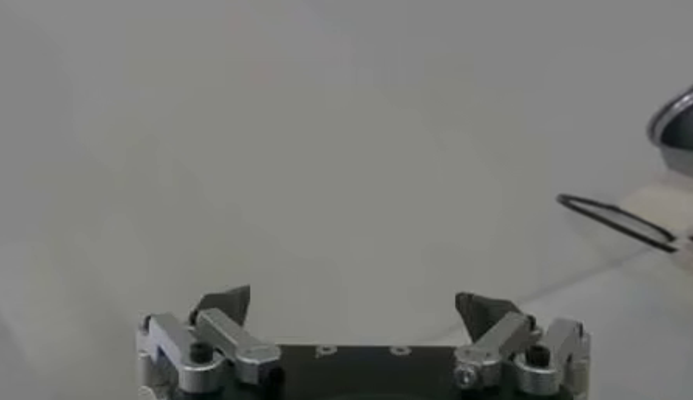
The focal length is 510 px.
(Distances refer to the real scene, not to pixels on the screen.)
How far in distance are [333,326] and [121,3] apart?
49.1 cm

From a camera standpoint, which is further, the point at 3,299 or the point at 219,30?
the point at 3,299

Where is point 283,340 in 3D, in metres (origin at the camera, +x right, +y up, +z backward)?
(-0.087, -0.191, -0.706)

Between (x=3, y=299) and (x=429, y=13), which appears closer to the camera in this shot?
(x=429, y=13)

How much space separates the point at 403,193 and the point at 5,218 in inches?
20.74

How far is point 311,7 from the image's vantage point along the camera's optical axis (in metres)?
0.596

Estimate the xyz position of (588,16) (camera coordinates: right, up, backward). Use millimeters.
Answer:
(282, 214, -595)

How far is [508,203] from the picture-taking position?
655 mm

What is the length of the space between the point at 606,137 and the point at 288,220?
408 millimetres

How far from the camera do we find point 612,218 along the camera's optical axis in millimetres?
638

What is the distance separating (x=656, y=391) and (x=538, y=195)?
0.255 m

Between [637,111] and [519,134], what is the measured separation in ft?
0.469

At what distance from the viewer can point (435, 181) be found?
64.8 centimetres

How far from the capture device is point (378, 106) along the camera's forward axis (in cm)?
62.4

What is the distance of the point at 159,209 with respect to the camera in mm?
658

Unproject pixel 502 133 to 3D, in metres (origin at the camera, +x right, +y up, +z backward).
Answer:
(0.191, 0.082, -0.631)

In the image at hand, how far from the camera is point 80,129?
0.633m

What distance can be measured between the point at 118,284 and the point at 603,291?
62.7 centimetres

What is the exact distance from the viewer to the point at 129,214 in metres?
0.660

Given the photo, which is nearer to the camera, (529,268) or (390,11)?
(390,11)

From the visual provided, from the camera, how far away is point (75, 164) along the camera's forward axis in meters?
0.644
